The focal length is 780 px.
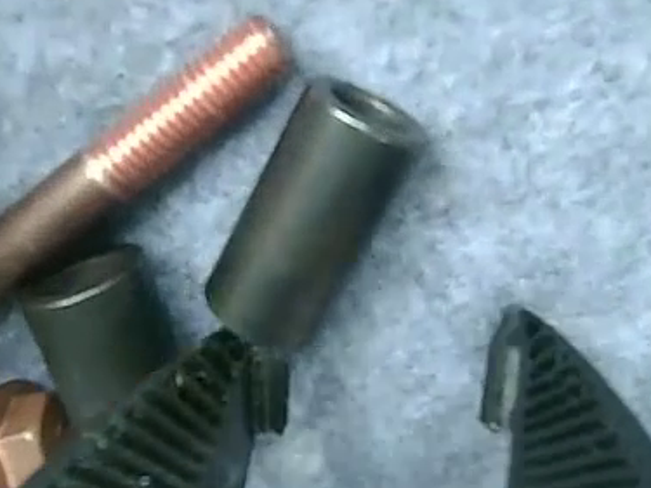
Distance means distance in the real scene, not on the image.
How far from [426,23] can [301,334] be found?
0.147ft

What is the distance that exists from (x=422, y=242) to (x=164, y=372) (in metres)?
0.040

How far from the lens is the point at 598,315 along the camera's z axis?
118mm

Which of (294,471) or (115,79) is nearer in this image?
(115,79)

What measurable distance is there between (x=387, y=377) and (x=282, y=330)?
0.085 feet

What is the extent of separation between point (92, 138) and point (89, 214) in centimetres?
1.1

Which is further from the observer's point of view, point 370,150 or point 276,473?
point 276,473

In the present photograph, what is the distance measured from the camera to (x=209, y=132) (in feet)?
0.341

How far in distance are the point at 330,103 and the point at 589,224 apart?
0.044 m

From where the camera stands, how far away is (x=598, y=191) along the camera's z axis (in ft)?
0.358

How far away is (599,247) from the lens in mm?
113

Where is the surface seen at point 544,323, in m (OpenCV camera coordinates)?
(0.032, 0.012, 0.115)

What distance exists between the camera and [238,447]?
4.22 inches

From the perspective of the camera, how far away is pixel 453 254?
114 millimetres

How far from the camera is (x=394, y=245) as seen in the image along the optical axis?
0.374ft

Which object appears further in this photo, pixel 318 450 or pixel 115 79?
pixel 318 450

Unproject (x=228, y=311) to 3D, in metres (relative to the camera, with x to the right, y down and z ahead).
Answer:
(-0.013, 0.009, 0.104)

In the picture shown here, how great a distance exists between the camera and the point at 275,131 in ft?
0.353

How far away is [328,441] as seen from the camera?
129 mm

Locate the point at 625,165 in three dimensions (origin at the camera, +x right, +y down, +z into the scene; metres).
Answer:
(0.042, -0.011, 0.107)
